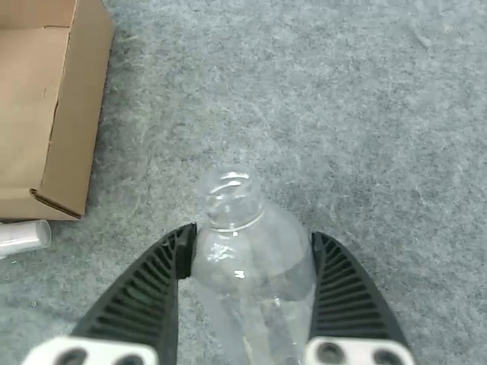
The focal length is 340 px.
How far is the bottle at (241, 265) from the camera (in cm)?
12.1
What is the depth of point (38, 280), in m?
0.210
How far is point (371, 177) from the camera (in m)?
0.230
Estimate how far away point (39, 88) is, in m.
0.254
